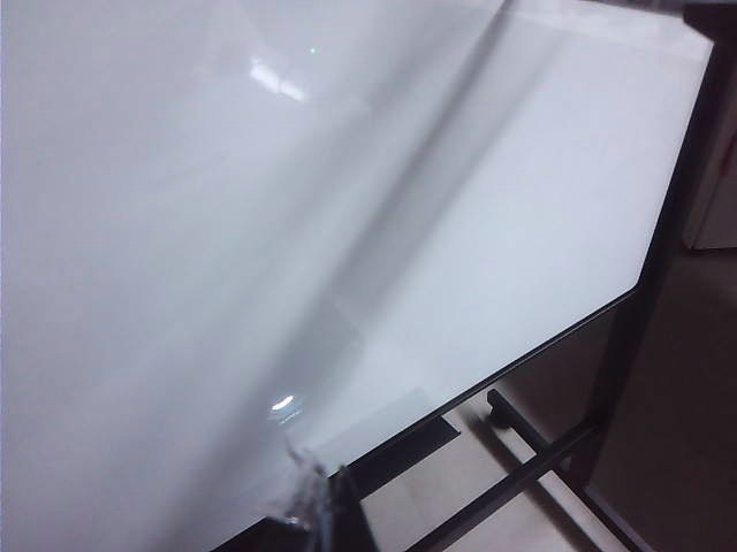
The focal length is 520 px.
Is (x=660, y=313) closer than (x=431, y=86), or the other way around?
(x=431, y=86)

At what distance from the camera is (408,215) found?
385 mm

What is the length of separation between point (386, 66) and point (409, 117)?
0.130 feet

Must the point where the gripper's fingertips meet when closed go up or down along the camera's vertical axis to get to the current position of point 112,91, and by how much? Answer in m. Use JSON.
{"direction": "up", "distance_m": 0.123}

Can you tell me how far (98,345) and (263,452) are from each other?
18.7 cm

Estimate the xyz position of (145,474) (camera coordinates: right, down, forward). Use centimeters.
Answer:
(-17.0, 14.5, 38.5)

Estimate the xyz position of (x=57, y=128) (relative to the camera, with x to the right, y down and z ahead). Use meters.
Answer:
(-0.145, -0.068, 0.238)

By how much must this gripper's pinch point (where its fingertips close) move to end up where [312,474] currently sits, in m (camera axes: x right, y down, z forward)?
(-0.054, 0.152, 0.409)

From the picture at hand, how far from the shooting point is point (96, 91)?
0.24 m

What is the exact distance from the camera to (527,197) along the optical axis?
1.480 feet

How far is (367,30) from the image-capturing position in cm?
28.9

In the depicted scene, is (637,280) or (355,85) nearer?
(355,85)

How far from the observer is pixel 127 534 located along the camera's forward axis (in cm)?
40.9

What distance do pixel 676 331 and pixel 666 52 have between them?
1.19 m

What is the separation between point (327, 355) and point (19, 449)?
210 millimetres

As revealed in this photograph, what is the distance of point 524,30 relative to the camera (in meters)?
0.35

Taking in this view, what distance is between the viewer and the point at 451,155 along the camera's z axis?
0.38 metres

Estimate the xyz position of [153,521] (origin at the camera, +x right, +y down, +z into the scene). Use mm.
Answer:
(-178, 194, 417)

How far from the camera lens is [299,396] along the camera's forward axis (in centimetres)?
43.1

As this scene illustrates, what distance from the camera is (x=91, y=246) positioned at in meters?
0.28

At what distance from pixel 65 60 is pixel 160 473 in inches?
11.57

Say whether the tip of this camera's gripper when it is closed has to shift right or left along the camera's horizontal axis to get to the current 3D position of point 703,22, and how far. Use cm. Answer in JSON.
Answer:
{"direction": "right", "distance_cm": 16.9}

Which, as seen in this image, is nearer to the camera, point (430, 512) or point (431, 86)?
point (431, 86)

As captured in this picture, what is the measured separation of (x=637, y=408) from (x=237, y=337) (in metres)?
1.21

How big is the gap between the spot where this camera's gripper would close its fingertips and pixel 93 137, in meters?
0.22

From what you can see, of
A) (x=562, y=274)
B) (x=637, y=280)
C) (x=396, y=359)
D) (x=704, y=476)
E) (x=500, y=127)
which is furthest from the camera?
(x=704, y=476)

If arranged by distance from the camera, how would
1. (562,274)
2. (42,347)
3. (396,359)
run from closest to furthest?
(42,347)
(396,359)
(562,274)
